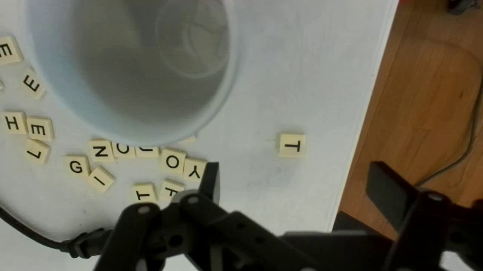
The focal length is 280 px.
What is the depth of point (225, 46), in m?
0.190
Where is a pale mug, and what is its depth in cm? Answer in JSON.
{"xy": [132, 75], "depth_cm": 15.9}
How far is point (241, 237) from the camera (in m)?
0.086
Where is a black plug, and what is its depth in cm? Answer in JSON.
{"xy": [85, 244], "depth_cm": 24.2}
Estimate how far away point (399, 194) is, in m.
0.128
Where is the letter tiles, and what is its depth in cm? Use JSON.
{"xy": [101, 151], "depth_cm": 23.1}
